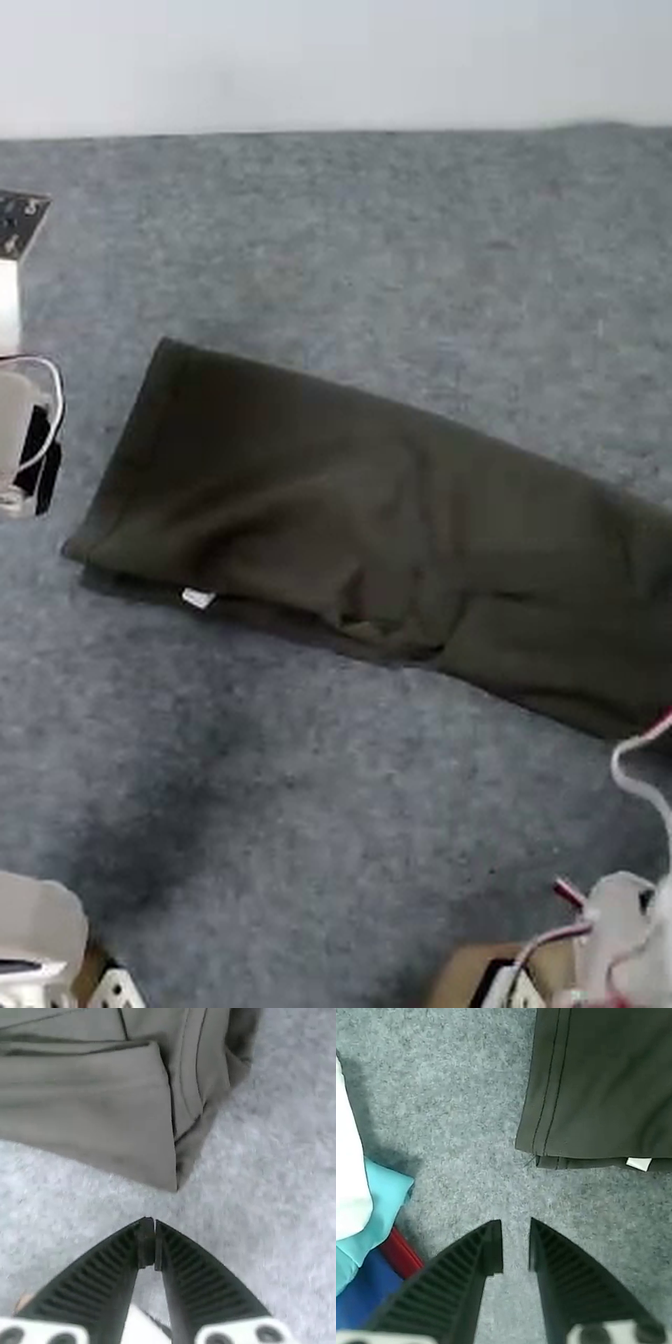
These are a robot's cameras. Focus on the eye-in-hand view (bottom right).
Query: Measure the straight-line distance from the small white label at (x=638, y=1164) to pixel (x=647, y=1206). [metres] Number only.
Result: 0.034
Query: Work out how far the small white label at (x=638, y=1164) is from the camera's viewpoint. [metres] Number only.
Result: 0.210
Query: How far from pixel (x=450, y=1121) is pixel (x=385, y=1283) (metres)? Number only.
Result: 0.108
Query: Which of pixel (x=392, y=1340) or pixel (x=647, y=1206) is the shorter distance from the camera?
Result: pixel (x=392, y=1340)
Query: How far does pixel (x=385, y=1283) lie from the point of view of this shot (metres)? Number only.
Result: 0.218
Query: Distance of pixel (x=394, y=1058) from the lens (metres)? Number only.
Result: 0.210
